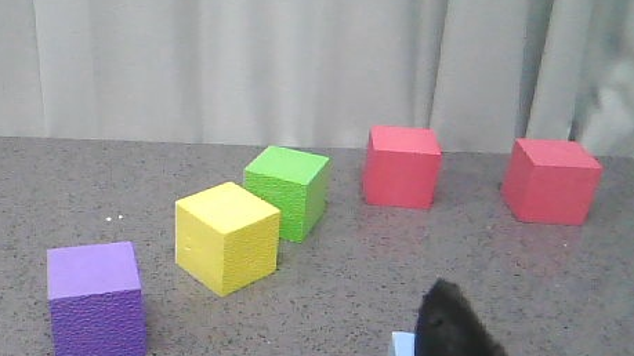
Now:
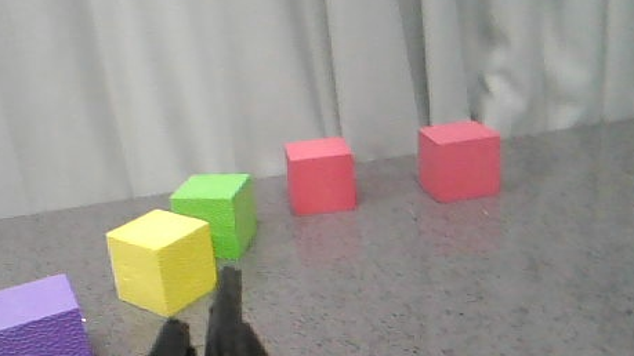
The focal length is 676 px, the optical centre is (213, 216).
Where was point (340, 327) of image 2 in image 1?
hidden
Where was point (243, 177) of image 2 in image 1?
[322, 160]
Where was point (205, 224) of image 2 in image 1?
[276, 211]
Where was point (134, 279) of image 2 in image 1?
[195, 251]
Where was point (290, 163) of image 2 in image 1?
[372, 149]
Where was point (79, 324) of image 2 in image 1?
[138, 304]
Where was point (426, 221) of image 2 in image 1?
[500, 242]
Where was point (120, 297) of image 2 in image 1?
[177, 262]
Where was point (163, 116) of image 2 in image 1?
[249, 67]
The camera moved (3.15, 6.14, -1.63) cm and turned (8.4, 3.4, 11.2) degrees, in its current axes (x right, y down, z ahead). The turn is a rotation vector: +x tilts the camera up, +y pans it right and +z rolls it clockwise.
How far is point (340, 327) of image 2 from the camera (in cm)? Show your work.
Match in image 1: hidden, so can't triangulate
Estimated depth ≈ 48.8 cm
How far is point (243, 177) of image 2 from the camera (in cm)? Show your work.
Match in image 1: (322, 160)
Lens distortion: small
With the camera's turn undone = (322, 160) rotated by (-8.4, -3.4, -11.2) degrees = (278, 243)
Disparity in y = 243 - 177 = 66 px
Pixels from centre = 243 - 216 = 27 px
Depth = (focal length * move down - pixels from centre * move ahead) / disparity = (676 * 6.14 - 27 * (-1.63)) / 66 = (4150.64 - (-44.01)) / 66 = 4194.65 / 66 = 63.6 cm
